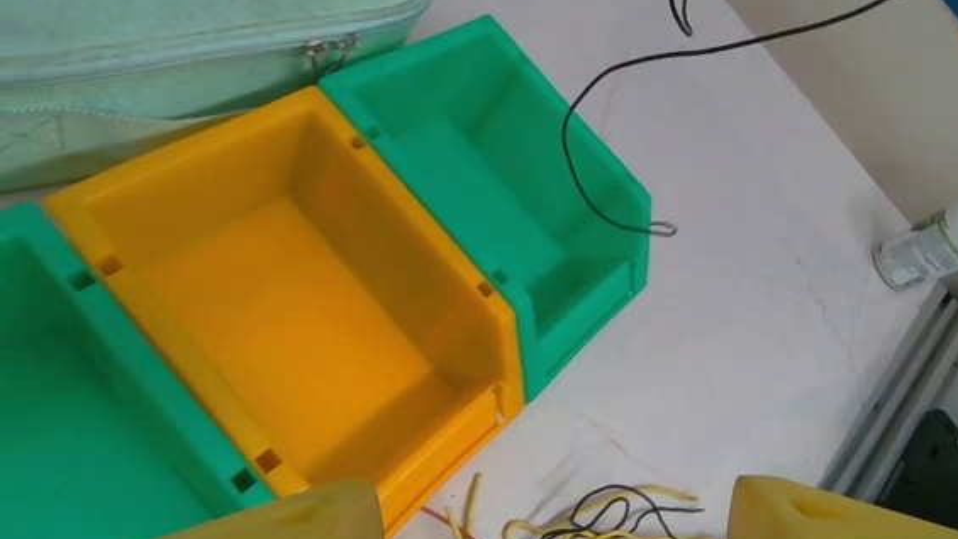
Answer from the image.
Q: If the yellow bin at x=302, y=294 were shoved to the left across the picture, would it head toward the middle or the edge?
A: the edge
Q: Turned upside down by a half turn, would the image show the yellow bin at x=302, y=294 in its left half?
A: no
